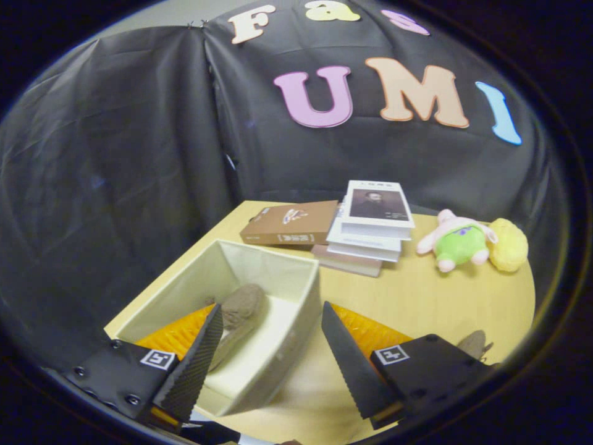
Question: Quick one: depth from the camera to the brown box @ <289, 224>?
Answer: 545 millimetres

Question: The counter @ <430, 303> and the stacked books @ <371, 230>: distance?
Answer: 234 millimetres

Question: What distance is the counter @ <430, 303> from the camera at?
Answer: 329 millimetres

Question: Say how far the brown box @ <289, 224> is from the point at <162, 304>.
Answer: 386 millimetres

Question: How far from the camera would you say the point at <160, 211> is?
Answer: 663 millimetres

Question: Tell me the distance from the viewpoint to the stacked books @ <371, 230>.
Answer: 431 millimetres

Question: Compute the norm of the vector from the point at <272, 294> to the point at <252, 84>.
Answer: 955 millimetres

